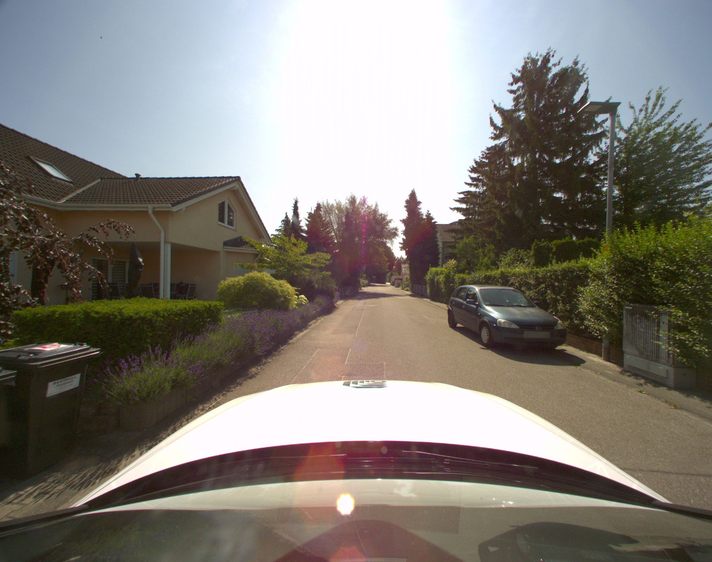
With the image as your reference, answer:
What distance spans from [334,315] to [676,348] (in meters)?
9.06

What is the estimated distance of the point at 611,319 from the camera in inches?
197

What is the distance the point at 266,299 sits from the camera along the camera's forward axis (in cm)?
728

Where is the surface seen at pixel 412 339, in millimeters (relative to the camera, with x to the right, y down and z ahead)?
(1254, 1457, 6514)

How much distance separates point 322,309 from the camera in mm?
11685

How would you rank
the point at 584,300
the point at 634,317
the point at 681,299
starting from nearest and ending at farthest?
the point at 681,299, the point at 634,317, the point at 584,300

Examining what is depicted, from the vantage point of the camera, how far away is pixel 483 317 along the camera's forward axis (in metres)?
6.30

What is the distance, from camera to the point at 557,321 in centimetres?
574

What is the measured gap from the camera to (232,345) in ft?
13.1

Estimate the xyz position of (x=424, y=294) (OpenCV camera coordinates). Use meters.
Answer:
(6.09, 1.44, 25.38)

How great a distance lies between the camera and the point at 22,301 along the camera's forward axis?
425cm

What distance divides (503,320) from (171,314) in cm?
608

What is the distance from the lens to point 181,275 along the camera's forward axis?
13.0 metres

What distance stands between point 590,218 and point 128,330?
23.2 metres

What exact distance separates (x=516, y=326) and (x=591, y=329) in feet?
5.64

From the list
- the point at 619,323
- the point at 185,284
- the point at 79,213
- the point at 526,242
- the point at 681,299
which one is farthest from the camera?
the point at 526,242

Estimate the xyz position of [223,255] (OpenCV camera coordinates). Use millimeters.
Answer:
(-6809, -1174, 13153)

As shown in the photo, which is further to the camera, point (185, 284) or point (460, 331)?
point (185, 284)

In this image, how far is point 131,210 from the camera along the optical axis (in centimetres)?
932

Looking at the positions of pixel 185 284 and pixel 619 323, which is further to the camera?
pixel 185 284

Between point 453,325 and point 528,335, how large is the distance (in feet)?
10.8

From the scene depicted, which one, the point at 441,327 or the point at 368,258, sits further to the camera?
the point at 368,258

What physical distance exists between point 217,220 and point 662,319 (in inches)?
578
